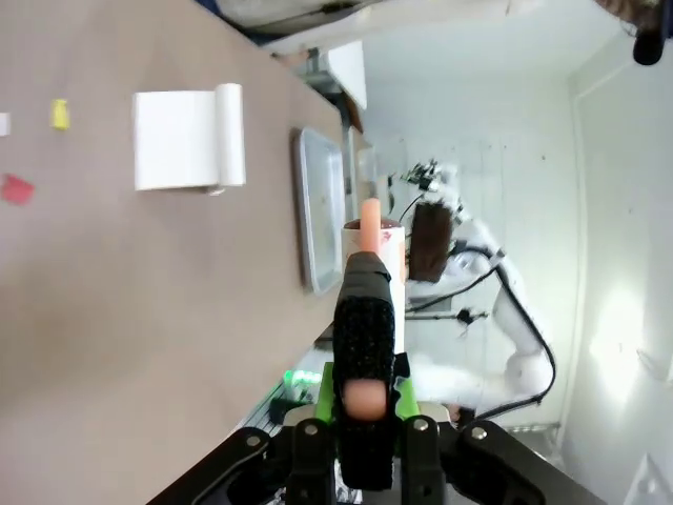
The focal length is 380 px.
What's the range from the camera to point (553, 205)? Round it. Reply in plain English. -> It's roughly 3.3m from the lens.
Estimate the depth separation of point (659, 193) relative to point (150, 102). Round it. Reply in plain English. -> It's 1.5m deeper.
Please determine how far apart point (198, 136) and point (553, 205) are. Round it. Reply in plain English. -> They're about 3.7m apart.
I wonder if point (490, 182) is further away from the camera than point (181, 288). -> yes
how far apart point (634, 101) and point (659, 193)
Round it. Reply in plain English. -> About 0.7m apart.
how far away is point (634, 101) from the camera in this shot
Round it. Reply in plain English. -> Somewhere near 2.0m.
What's the camera depth reading for point (198, 136)? Round it. Reply in plain English. -> Close to 0.4m.
